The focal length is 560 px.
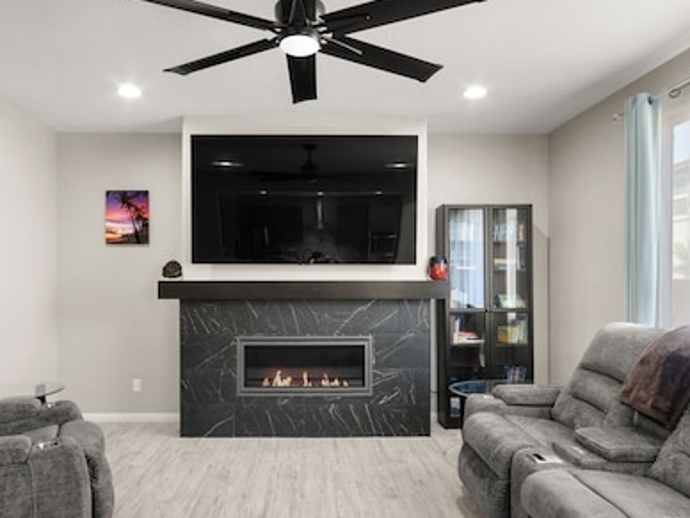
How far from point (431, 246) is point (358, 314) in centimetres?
107

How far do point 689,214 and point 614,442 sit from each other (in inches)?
62.1

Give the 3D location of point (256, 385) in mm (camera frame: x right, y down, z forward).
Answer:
(-766, 1095, 4719)

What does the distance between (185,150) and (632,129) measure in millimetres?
3345

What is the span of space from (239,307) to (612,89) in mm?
3315

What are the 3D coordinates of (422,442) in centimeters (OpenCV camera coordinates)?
(62, 150, 451)

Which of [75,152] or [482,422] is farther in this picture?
[75,152]

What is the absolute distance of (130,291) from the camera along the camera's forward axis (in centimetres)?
508

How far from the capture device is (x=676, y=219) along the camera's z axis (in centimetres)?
354

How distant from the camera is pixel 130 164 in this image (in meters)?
5.16

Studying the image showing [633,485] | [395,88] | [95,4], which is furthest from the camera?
[395,88]

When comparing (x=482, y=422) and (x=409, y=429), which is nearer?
(x=482, y=422)

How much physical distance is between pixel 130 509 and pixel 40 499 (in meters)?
0.92

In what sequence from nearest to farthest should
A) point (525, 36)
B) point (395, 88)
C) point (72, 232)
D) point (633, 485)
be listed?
point (633, 485)
point (525, 36)
point (395, 88)
point (72, 232)

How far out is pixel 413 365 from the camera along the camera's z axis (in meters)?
4.74

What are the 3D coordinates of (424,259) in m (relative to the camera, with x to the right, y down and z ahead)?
(0.68, 0.01, 4.94)

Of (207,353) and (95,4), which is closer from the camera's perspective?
(95,4)

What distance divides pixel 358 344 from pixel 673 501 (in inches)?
111

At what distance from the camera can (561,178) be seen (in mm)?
5229

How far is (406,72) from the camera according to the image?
281 cm

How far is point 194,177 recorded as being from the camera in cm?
471

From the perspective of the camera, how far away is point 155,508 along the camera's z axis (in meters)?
3.06

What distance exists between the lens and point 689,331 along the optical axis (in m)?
2.74
